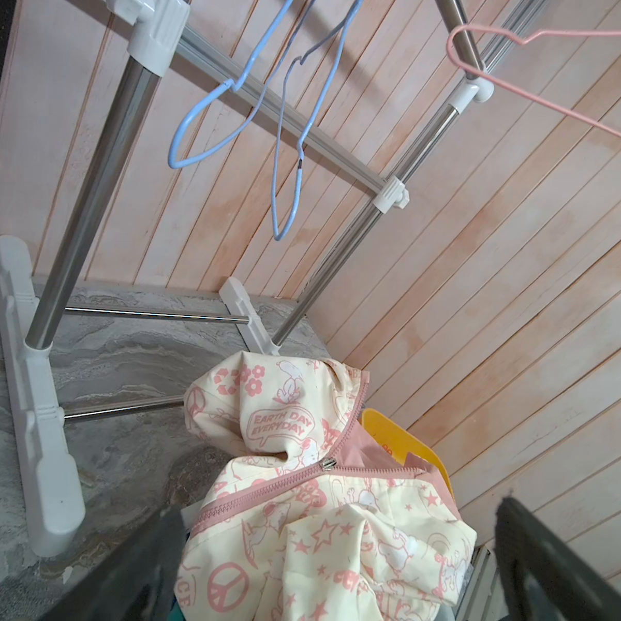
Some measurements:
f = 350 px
L/R offset to the cream pink-printed jacket at x=331, y=533:
0.5 cm to the left.
fingertips to the cream pink-printed jacket at x=331, y=533 along approach axis:
10.1 cm.
the cream pink-printed jacket at x=331, y=533 vertical misalignment, end effector frame:
16.3 cm down.
